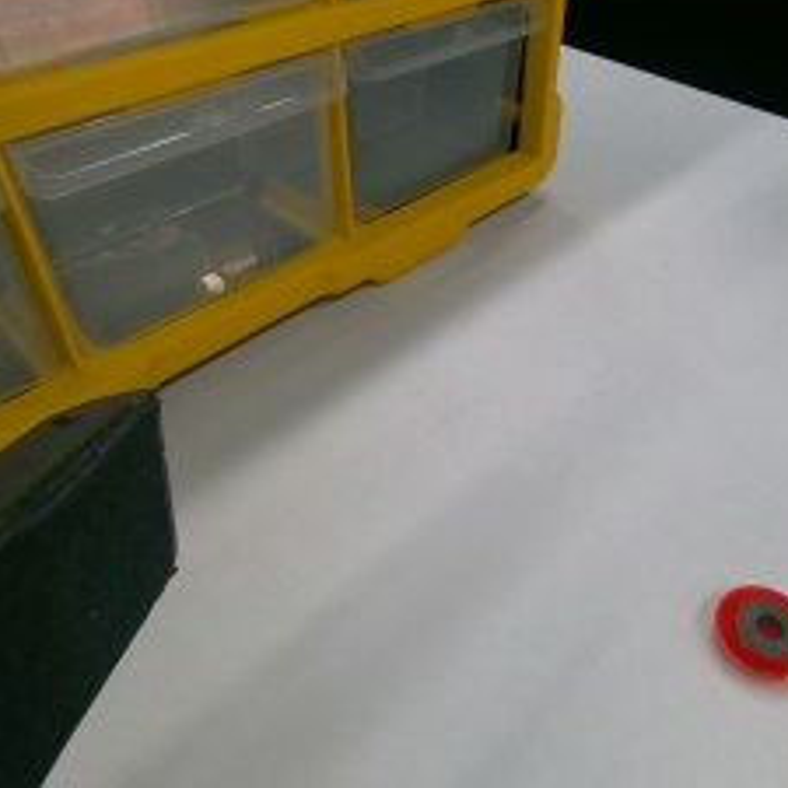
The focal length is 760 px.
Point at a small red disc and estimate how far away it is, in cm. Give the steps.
Location: (765, 625)
Endpoints: (766, 590), (766, 677)
Size in pixels = 677 − 590 = 87 px
Actual size ≈ 2.5 cm
Distance = focal length × actual size / size in pixels = 760 × 2.5 / 87 = 21.8 cm
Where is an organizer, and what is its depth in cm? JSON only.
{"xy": [78, 152], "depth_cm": 21.5}
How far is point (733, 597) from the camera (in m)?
0.222
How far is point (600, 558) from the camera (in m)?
0.238
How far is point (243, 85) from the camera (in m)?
0.247
